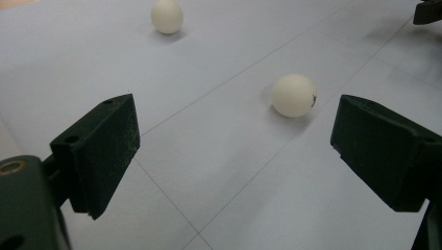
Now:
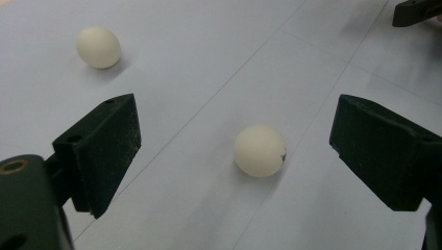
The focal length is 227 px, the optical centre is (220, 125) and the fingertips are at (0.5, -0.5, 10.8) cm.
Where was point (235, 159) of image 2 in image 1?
[271, 104]
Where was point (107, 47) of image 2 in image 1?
[173, 16]
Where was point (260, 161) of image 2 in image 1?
[294, 98]
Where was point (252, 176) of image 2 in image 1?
[284, 116]
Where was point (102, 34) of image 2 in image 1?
[171, 5]
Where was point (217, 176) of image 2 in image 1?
[254, 116]
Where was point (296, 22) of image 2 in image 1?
[327, 24]
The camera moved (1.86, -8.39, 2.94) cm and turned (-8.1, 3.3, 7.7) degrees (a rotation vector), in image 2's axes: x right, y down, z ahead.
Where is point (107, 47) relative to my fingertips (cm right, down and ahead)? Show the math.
Same point in image 1: (173, 16)
Lens distortion: small
Corrected for the turn = (173, 16) rotated by (8.1, -3.3, -7.7) degrees = (137, -20)
Disparity in y = -20 − 47 = -67 px
Pixels from centre = -20 − 125 = -145 px
Depth = (focal length × move down − pixels from centre × move ahead) ÷ disparity = (227 × (-8.39) − (-145) × 2.94) ÷ (-67) = (-1904.53 − (-426.3)) ÷ (-67) = -1478.23 ÷ (-67) = 22.1 cm
Right of the camera = (x − centre x) × depth ÷ focal length = (107 − 220) × 22.1 ÷ 227 = -11.0 cm
Down from the camera = (y − centre y) × depth ÷ focal length = (47 − 125) × 22.1 ÷ 227 = -7.6 cm
From the fingertips = (right, down, depth) − fingertips = (-11.0, -7.6, 22.1) − (0.5, -0.5, 10.8) = (-11.5, -7.1, 11.3) cm
Between the fingers? no
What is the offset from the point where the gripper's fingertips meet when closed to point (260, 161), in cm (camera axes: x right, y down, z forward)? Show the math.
Same point in image 1: (294, 98)
Lens distortion: small
Corrected for the turn = (294, 98) rotated by (8.1, -3.3, -7.7) degrees = (275, 56)
Disparity in y = 56 − 161 = -105 px
Pixels from centre = 56 − 125 = -69 px
Depth = (focal length × move down − pixels from centre × move ahead) ÷ disparity = (227 × (-8.39) − (-69) × 2.94) ÷ (-105) = (-1904.53 − (-202.86)) ÷ (-105) = -1701.67 ÷ (-105) = 16.2 cm
Right of the camera = (x − centre x) × depth ÷ focal length = (260 − 220) × 16.2 ÷ 227 = 2.9 cm
Down from the camera = (y − centre y) × depth ÷ focal length = (161 − 125) × 16.2 ÷ 227 = 2.6 cm
From the fingertips = (right, down, depth) − fingertips = (2.9, 2.6, 16.2) − (0.5, -0.5, 10.8) = (2.4, 3.1, 5.4) cm
Between the fingers? no
